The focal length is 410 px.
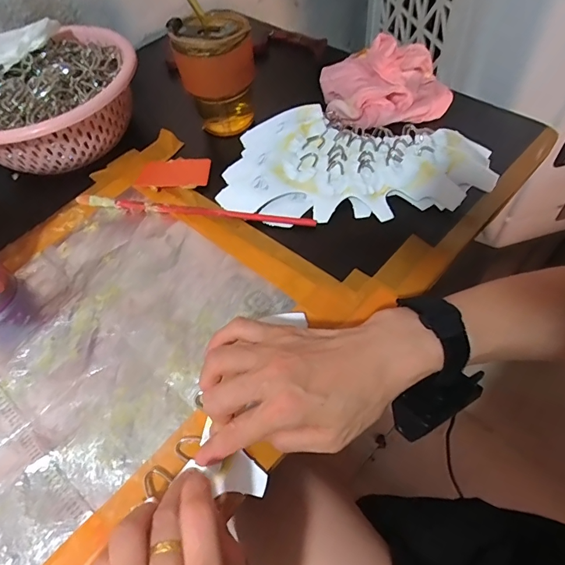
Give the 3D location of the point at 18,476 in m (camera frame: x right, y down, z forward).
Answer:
(-0.189, 0.139, 0.295)

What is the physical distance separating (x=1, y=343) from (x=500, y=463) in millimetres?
927

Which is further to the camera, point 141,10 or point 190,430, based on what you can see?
point 141,10

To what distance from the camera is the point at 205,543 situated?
8.53 inches

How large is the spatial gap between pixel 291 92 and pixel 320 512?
0.575 metres

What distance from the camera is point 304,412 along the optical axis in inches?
10.02

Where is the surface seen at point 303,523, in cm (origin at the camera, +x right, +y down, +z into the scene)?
(2.0, 22.2, 38.1)

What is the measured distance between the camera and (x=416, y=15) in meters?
0.612

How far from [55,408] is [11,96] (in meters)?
0.339

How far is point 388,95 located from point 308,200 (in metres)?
0.161

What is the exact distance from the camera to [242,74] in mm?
443

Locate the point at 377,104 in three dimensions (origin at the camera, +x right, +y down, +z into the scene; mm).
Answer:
(108, -201, 468)

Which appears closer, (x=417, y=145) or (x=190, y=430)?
(x=190, y=430)

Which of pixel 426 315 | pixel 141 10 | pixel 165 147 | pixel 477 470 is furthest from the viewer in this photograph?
pixel 477 470

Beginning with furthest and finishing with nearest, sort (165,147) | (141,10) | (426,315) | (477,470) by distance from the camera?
(477,470) > (141,10) > (165,147) > (426,315)

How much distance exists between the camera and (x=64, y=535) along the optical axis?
27.4cm

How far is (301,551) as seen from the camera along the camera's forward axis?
0.369 m

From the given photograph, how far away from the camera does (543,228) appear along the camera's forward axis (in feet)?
2.594

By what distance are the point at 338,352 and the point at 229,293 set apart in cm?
13.4

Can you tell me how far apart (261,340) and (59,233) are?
274 mm

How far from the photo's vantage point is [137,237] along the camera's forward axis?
414mm

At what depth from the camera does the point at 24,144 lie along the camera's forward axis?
0.431 meters

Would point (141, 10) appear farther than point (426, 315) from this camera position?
Yes
